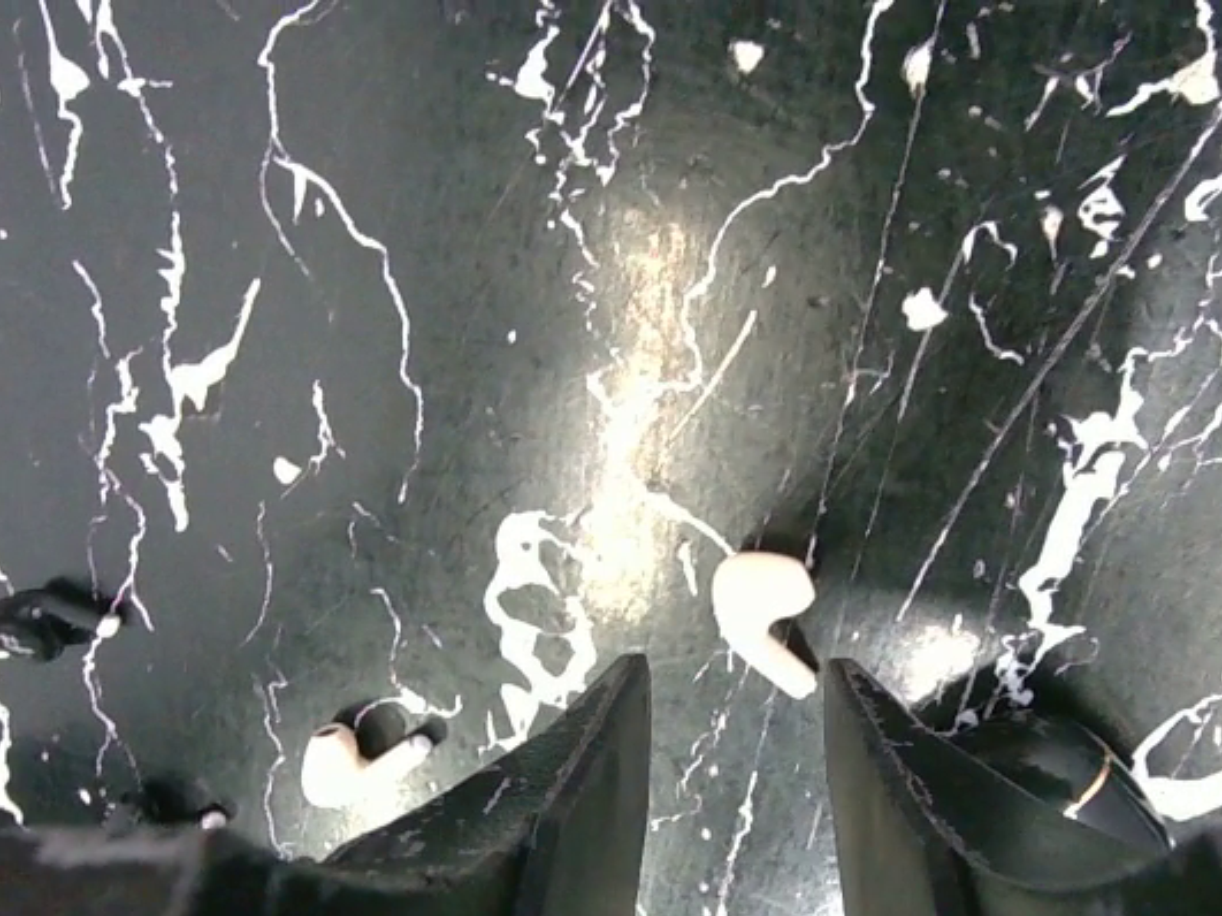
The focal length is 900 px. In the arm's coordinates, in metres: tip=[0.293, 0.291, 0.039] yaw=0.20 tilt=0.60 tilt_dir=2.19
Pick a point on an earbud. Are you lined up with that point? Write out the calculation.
Earbud: at (760, 588)
Spot straight below the gripper: (763, 628)
Offset right in the picture ~ 0.000 m
Offset up in the picture ~ 0.008 m
Picture right, in the arm's axes = (cos(yaw), sin(yaw)) = (cos(0.20), sin(0.20)) = (0.980, 0.199)
Picture up, in the arm's axes = (-sin(yaw), cos(yaw)) = (-0.199, 0.980)
Move = offset right * picture right + offset up * picture up = 0.000 * (0.980, 0.199) + 0.008 * (-0.199, 0.980) = (-0.002, 0.008) m
Goal = tip + move = (0.293, 0.291) + (-0.002, 0.008) = (0.291, 0.299) m
Length of the move = sqrt((-0.002)**2 + 0.008**2) = 0.008 m
Lined up (within 0.02 m)? 0.008 < 0.02, so yes
